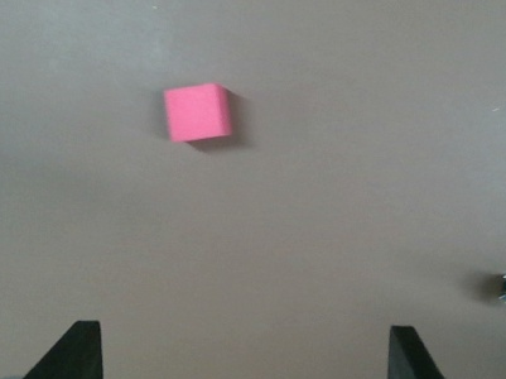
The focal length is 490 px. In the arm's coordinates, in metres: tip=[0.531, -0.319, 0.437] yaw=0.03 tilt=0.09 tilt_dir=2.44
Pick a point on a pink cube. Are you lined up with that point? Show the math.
Pink cube: at (198, 114)
Going straight down, the gripper lands at: (292, 206)
Error right in the image ≈ -0.102 m
Error up in the image ≈ 0.111 m
Image right, in the arm's axes = (cos(yaw), sin(yaw)) = (cos(0.03), sin(0.03)) = (1.000, 0.030)
Image up, in the arm's axes = (-sin(yaw), cos(yaw)) = (-0.030, 1.000)
Move = error right × image right + error up × image up = -0.102 × (1.000, 0.030) + 0.111 × (-0.030, 1.000) = (-0.105, 0.108) m
Goal = tip + move = (0.531, -0.319) + (-0.105, 0.108) = (0.426, -0.211) m
Length of the move = √((-0.105)² + 0.108²) = 0.151 m
Lined up (within 0.02 m)? 0.151 ≥ 0.02, so no
